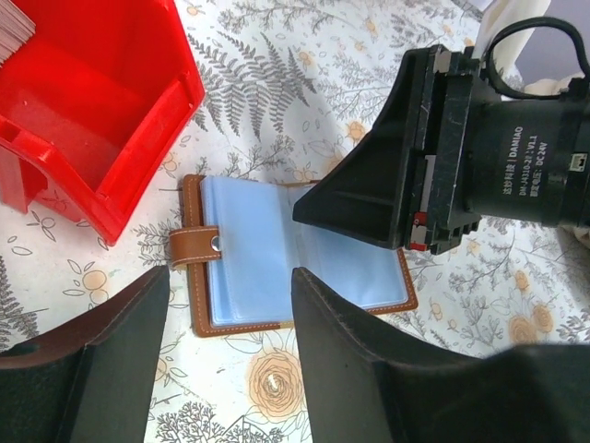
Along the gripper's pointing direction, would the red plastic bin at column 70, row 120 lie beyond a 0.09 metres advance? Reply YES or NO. YES
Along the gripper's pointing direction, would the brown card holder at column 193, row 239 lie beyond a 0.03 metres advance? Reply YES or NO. YES
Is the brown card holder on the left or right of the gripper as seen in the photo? Left
